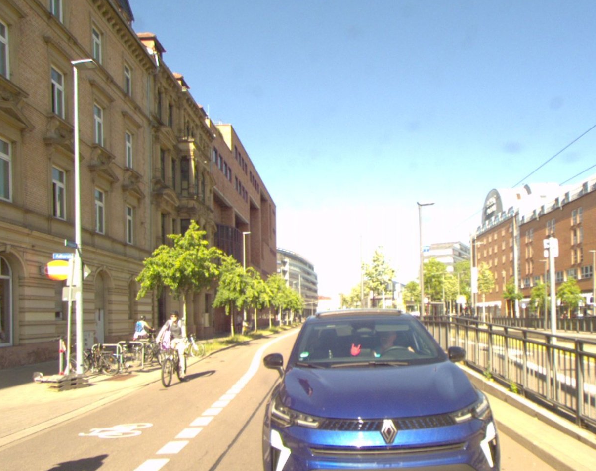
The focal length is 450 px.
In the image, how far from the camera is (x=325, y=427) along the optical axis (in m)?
2.79

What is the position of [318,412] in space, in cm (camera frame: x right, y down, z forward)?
(14, 123, 296)

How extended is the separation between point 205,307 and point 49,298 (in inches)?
731

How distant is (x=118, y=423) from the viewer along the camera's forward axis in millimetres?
7302

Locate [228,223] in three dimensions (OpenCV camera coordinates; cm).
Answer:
(-694, -97, 4803)

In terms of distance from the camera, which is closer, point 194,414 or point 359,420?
point 359,420

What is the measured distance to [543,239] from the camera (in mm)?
72028

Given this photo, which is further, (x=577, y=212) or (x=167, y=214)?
(x=577, y=212)

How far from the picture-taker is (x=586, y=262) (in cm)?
5892

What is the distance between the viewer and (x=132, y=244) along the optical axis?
80.3 feet

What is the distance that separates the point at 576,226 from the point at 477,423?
7042 cm

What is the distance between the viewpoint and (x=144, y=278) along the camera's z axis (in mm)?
21434

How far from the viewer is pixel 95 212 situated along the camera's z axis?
20815 millimetres

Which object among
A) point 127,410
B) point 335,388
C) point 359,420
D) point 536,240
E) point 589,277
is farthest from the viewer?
point 536,240

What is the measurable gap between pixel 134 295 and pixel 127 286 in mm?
1373

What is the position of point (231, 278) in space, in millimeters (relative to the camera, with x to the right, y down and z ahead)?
(-4310, 3018, 30209)

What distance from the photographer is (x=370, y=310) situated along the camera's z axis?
34302 mm

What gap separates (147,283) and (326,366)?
57.8 ft

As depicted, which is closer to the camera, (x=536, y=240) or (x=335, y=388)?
(x=335, y=388)

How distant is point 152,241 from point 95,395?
56.1 feet

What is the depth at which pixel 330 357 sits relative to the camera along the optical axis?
5.12 meters

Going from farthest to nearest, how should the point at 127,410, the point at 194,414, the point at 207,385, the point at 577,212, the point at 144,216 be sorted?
the point at 577,212 → the point at 144,216 → the point at 207,385 → the point at 127,410 → the point at 194,414

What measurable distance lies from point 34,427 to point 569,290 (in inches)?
2204
